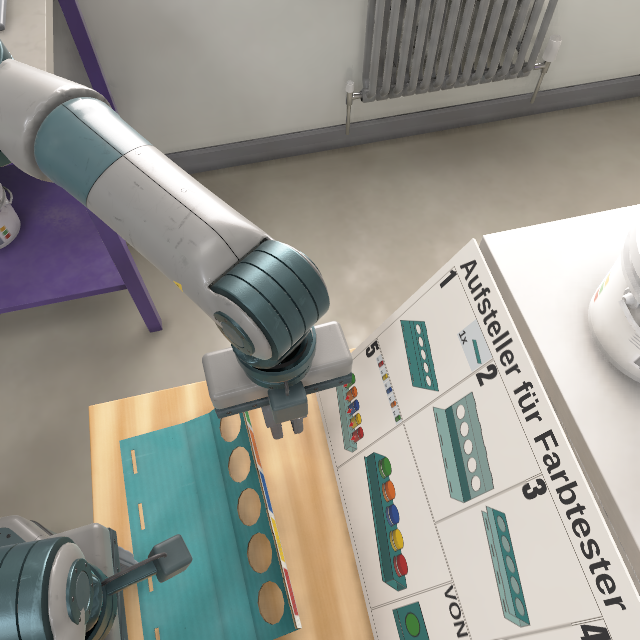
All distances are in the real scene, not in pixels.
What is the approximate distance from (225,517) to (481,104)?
6.432 ft

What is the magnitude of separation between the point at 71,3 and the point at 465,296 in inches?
56.29

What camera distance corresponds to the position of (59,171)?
0.452m

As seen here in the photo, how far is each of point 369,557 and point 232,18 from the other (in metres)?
1.566

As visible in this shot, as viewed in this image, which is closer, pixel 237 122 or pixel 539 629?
pixel 539 629

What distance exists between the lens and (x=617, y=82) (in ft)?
7.290

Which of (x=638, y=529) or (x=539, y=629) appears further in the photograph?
(x=638, y=529)

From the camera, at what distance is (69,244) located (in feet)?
5.382

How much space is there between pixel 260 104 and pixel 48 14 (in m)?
0.909

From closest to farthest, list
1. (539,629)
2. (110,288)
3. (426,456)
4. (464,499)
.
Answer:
(539,629)
(464,499)
(426,456)
(110,288)

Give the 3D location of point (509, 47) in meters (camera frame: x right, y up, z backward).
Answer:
(0.605, 0.870, -1.827)

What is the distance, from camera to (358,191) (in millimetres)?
2048

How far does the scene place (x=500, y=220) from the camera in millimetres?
1981

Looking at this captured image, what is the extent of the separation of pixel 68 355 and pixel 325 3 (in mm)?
1290

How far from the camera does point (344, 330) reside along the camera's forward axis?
175.6 centimetres

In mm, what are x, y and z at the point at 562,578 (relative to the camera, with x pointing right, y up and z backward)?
(177, -188, -417)

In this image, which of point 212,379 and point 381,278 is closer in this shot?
point 212,379

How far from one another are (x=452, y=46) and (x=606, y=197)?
76.4cm

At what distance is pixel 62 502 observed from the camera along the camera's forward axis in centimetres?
149.1

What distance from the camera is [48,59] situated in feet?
3.325

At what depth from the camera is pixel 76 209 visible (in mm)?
1708

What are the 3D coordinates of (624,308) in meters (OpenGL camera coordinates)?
(0.315, 0.012, -0.591)

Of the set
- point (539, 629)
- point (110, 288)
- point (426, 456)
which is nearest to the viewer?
point (539, 629)
